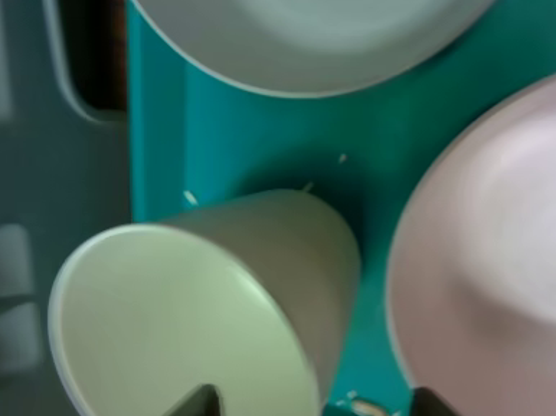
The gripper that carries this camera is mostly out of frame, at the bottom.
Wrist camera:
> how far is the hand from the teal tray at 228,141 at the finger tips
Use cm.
About 11.9 cm.
